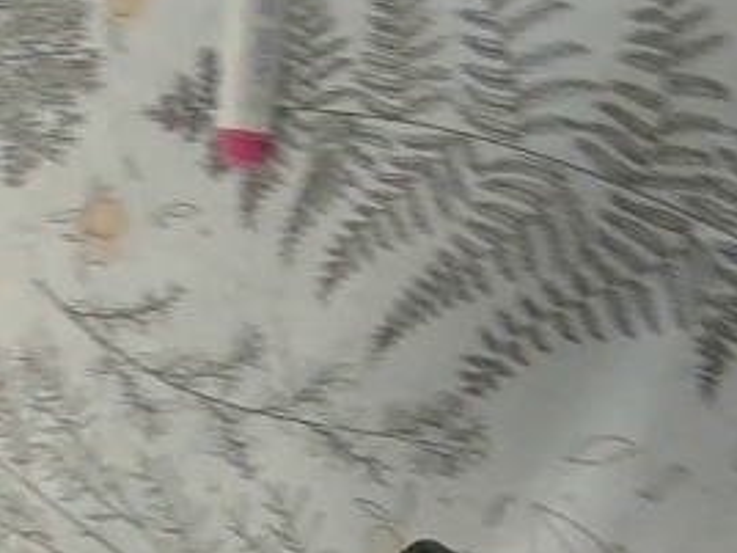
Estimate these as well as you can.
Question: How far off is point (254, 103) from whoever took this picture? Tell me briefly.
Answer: Point (254, 103) sits about 0.270 m away.

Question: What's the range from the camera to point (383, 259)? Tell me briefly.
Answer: It's roughly 0.265 m from the lens.

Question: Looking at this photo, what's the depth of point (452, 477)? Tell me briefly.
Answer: Maybe 0.256 m.

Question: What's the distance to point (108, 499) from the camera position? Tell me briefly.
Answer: Estimated at 0.287 m.

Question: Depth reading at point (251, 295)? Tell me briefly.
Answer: I'd say 0.276 m.

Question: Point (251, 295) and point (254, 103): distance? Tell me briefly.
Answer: I'd say 0.043 m.

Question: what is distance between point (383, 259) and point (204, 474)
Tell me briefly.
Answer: About 0.065 m apart.

